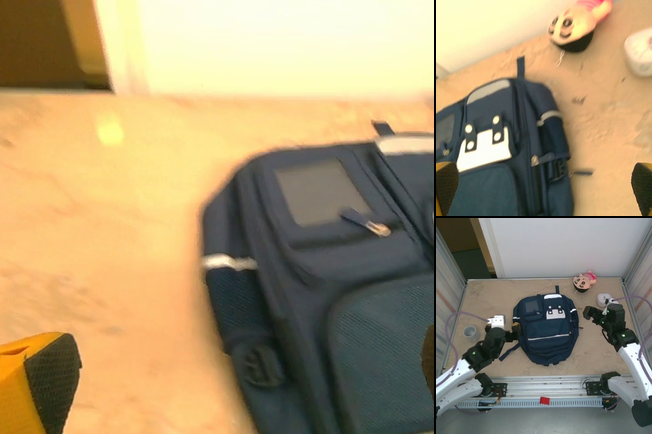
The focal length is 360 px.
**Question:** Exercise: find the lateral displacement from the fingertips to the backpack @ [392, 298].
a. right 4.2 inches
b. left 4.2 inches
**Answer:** a. right 4.2 inches

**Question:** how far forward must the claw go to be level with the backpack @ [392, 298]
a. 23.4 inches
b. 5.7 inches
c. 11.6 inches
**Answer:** b. 5.7 inches

